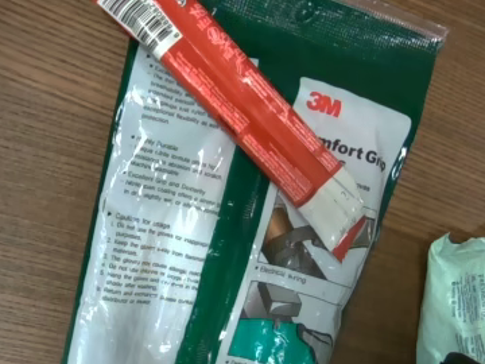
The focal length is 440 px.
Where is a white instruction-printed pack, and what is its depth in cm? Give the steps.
Location: (217, 286)
Edges: (96, 209), (362, 268)
Size in the image = √((362 - 96)² + (268 - 209)²) = 272 px
True size ≈ 12.4 cm
Distance from the camera = focal length × true size / size in the image = 440 × 12.4 / 272 = 20.1 cm
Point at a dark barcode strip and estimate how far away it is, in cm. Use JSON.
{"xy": [128, 4], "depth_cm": 16.9}
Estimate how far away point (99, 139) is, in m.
0.193
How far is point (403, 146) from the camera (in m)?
0.207
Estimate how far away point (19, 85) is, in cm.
18.5
